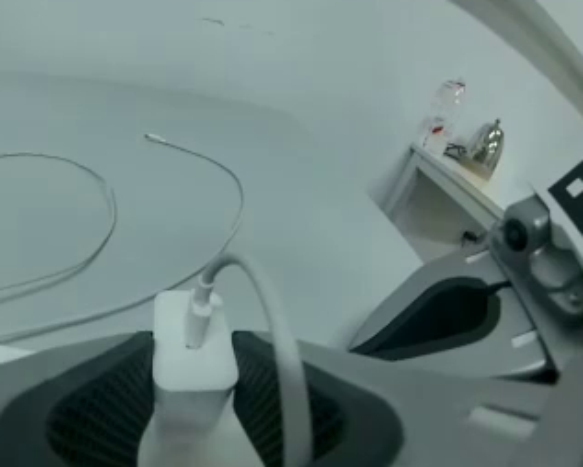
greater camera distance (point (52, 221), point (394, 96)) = point (394, 96)
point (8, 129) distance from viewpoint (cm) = 26.9
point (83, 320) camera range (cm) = 14.6
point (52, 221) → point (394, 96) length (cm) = 116.5
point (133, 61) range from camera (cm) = 72.3
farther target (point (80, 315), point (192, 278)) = point (192, 278)
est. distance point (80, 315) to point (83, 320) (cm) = 0.5
